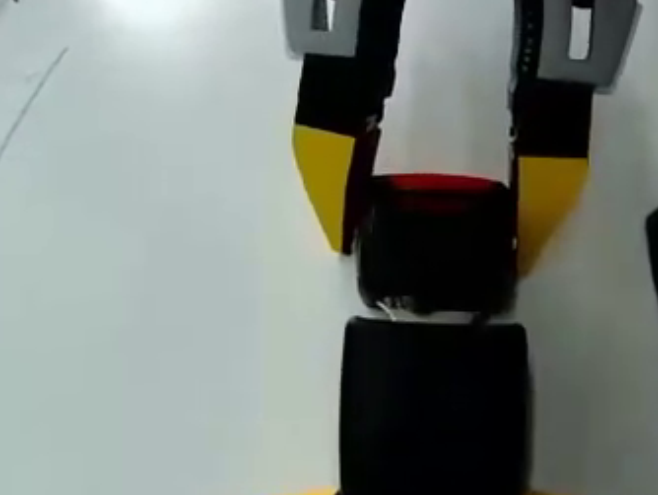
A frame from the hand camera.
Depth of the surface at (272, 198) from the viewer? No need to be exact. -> 17 centimetres.
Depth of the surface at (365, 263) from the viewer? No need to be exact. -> 13 centimetres.
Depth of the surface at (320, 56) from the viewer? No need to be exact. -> 12 centimetres.
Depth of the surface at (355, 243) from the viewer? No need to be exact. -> 16 centimetres.
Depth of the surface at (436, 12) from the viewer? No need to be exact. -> 22 centimetres.
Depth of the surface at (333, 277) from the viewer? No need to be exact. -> 15 centimetres.
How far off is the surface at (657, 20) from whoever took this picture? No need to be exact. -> 20 centimetres.
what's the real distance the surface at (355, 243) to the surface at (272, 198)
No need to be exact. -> 4 centimetres.
